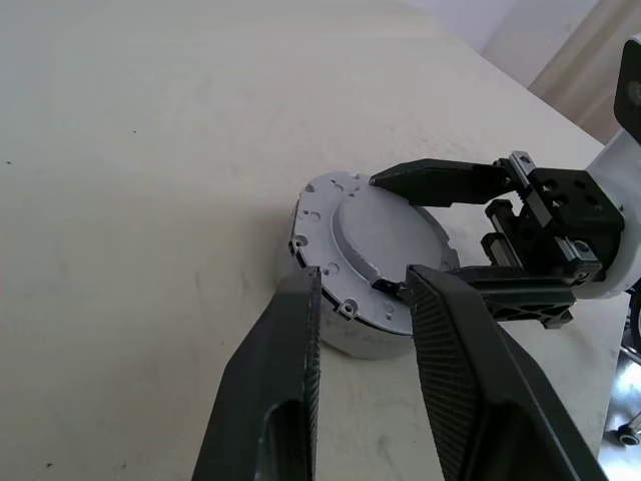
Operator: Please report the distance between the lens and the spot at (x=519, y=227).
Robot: 187 mm
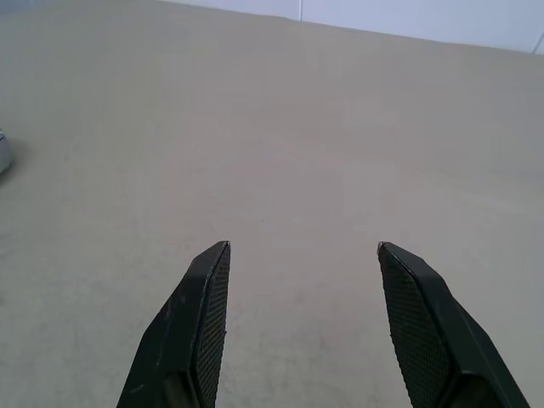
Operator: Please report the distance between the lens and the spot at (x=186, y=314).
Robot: 71 mm
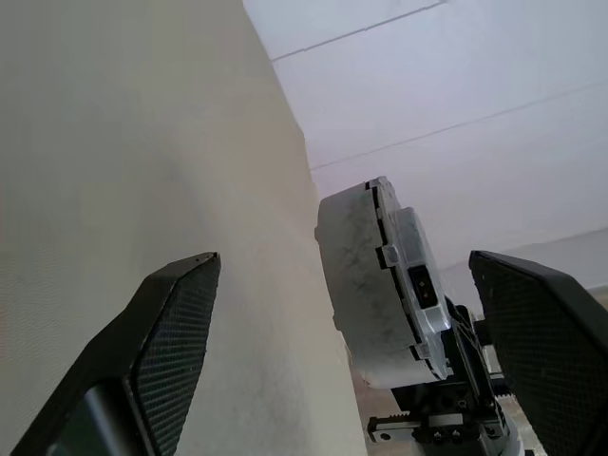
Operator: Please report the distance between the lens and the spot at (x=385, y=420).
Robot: 209 mm
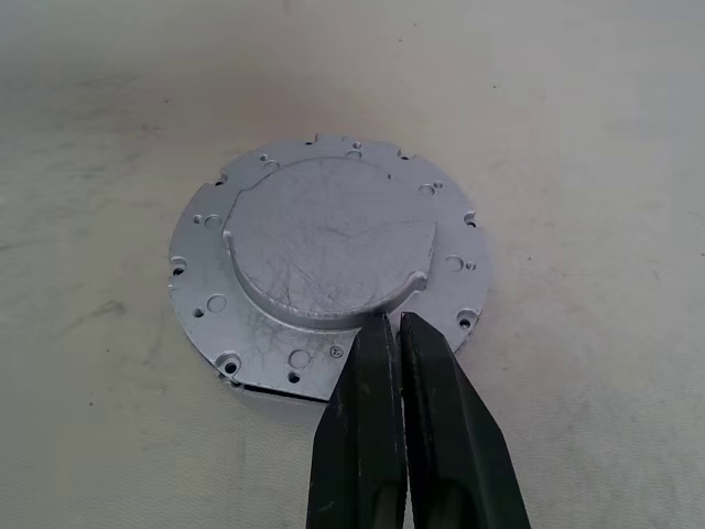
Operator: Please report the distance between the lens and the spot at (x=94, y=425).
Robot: 127 mm
